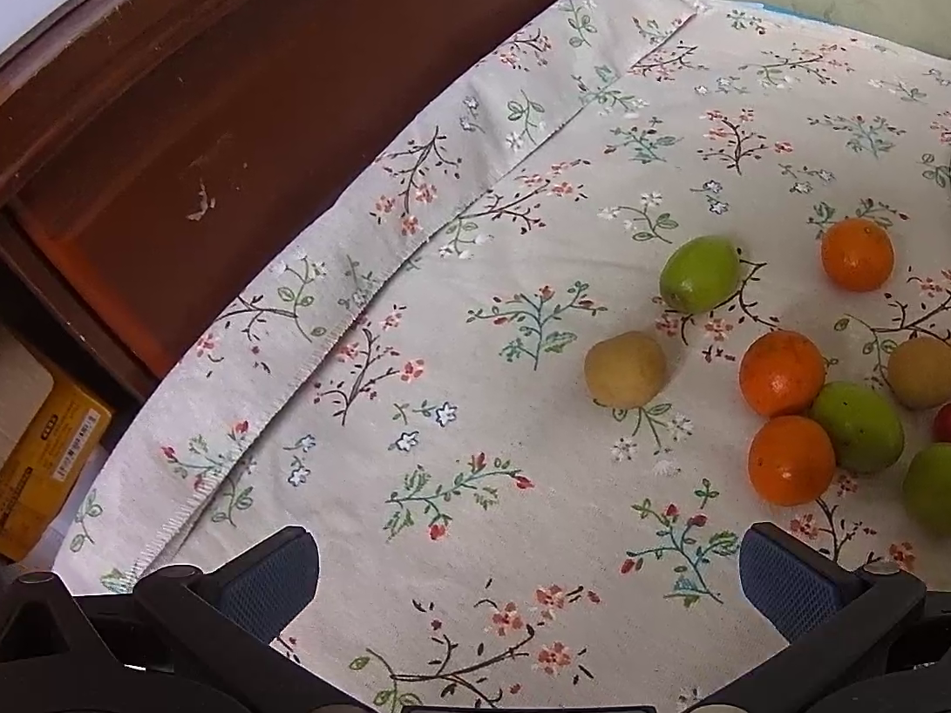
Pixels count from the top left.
- In a Ken Burns effect going from the green fruit at 699,271 to the orange at 858,254, does the view drift right or left?
[a] right [b] left
- a
- If you numbered the orange at 858,254 and the lone brown fruit at 626,370 from left to right, which would get number 1: the orange at 858,254 or the lone brown fruit at 626,370?
[a] the lone brown fruit [b] the orange
- a
- If the green fruit at 699,271 were nudged toward the picture's centre line, which way would it travel, left or right?
[a] left [b] right
- a
